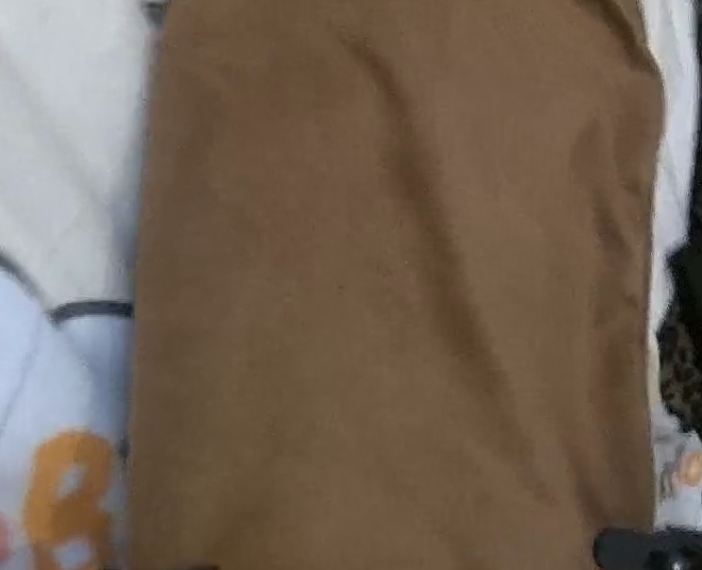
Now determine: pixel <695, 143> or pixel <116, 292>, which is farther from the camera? pixel <695, 143>
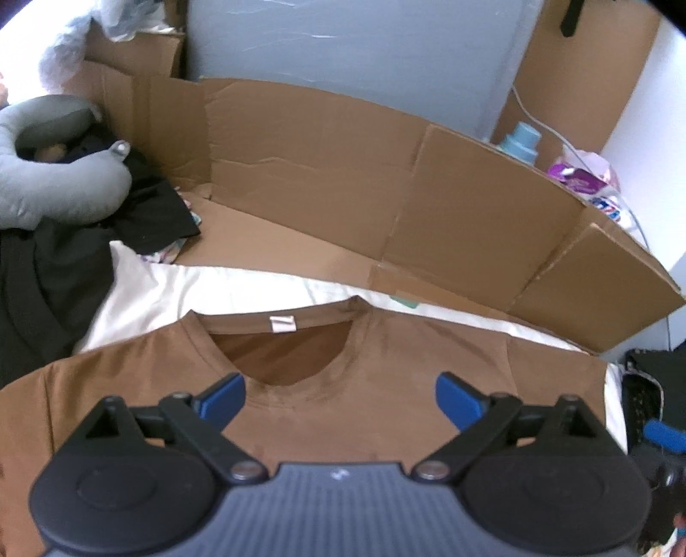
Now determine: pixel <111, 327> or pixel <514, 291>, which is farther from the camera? pixel <514, 291>
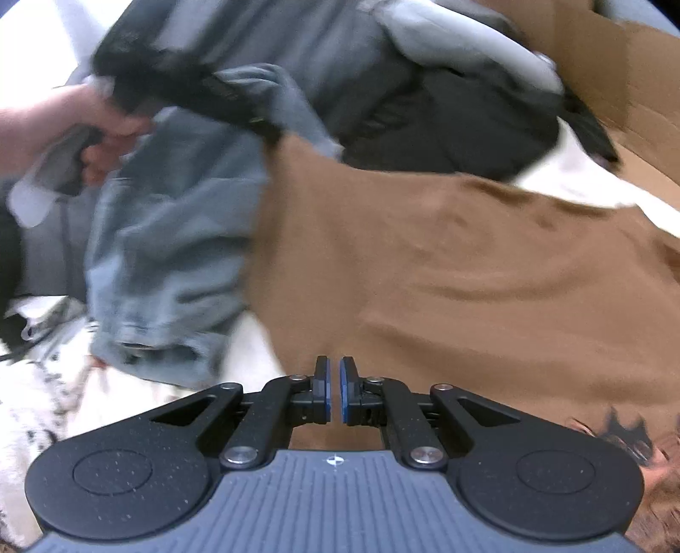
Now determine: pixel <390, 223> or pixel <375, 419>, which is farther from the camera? pixel <390, 223>
